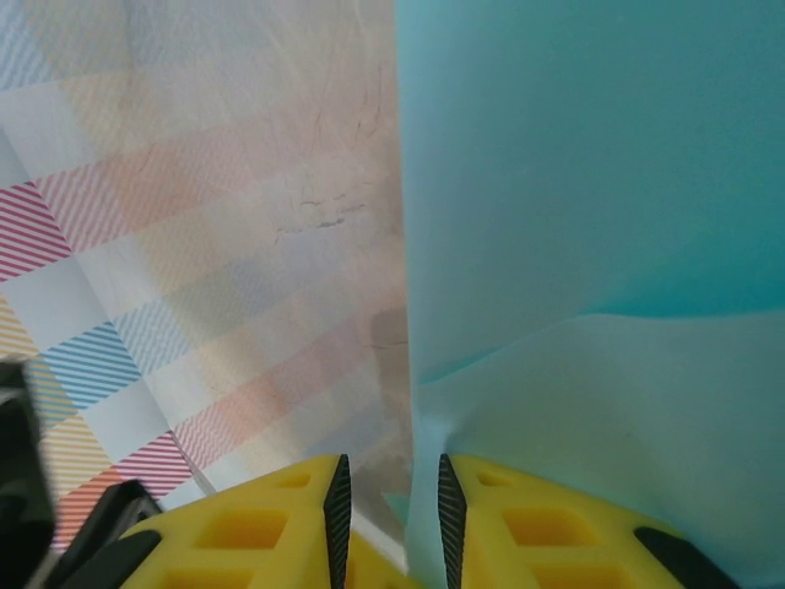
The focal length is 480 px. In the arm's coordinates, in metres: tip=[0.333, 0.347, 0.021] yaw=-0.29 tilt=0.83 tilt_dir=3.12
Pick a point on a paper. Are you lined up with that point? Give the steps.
Paper: at (589, 184)
Spot straight below the gripper: (427, 449)
Offset right in the image ≈ 0.018 m
Offset up in the image ≈ 0.063 m
Image right, in the arm's axes = (cos(yaw), sin(yaw)) = (cos(-0.29), sin(-0.29)) = (0.958, -0.286)
Image up, in the arm's axes = (-sin(yaw), cos(yaw)) = (0.286, 0.958)
Move = offset right * image right + offset up * image up = 0.018 * (0.958, -0.286) + 0.063 * (0.286, 0.958) = (0.035, 0.055) m
New position = tip + move = (0.333, 0.347) + (0.035, 0.055) = (0.368, 0.402) m
Length of the move = sqrt(0.035^2 + 0.055^2) = 0.065 m
Lined up (within 0.02 m)? 0.065 >= 0.02, so no
